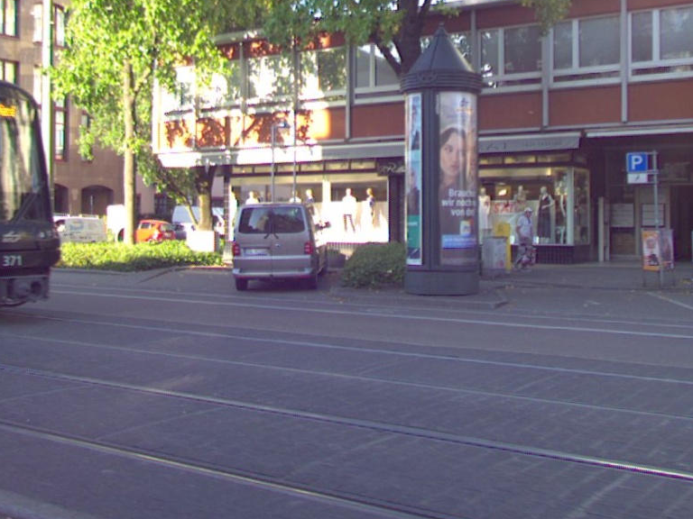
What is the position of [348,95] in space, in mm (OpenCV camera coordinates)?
(46, -5376, 29861)

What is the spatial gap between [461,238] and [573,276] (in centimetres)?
739

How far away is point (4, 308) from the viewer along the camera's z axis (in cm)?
1210

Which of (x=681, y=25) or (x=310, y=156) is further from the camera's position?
(x=310, y=156)

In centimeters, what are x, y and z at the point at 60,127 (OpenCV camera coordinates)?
(-424, -189, 1301)

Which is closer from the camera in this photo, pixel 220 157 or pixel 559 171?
pixel 559 171

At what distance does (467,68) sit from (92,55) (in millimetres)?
17402

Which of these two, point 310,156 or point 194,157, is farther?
point 194,157

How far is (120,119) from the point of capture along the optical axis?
2943cm

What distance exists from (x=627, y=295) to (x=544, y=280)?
3.58m

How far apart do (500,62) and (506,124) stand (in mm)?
1887

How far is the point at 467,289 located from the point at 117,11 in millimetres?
16521

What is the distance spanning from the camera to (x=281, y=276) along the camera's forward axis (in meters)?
19.3

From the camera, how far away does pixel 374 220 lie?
32.8 metres

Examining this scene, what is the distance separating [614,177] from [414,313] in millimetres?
18713

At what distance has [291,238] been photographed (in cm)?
1939

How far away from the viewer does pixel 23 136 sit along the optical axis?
13426 mm

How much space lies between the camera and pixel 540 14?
26.4 meters

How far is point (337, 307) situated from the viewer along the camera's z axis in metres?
17.1

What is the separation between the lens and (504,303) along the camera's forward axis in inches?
672

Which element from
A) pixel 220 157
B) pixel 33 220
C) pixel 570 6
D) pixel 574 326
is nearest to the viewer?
pixel 33 220

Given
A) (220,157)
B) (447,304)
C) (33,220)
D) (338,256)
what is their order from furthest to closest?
(220,157)
(338,256)
(447,304)
(33,220)

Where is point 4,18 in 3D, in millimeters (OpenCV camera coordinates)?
(-19439, -13294, 49371)
